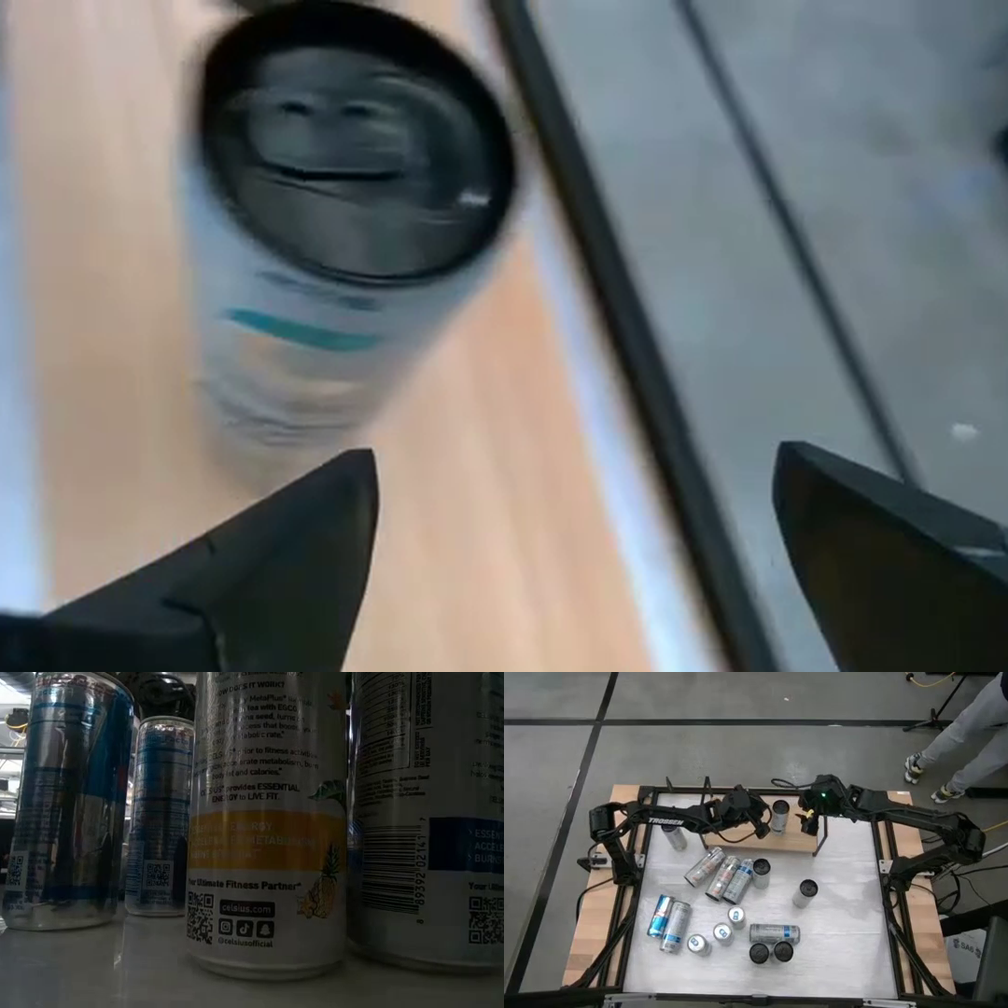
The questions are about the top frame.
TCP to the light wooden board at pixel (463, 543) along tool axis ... 11.4 cm.
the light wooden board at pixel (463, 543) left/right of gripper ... Left.
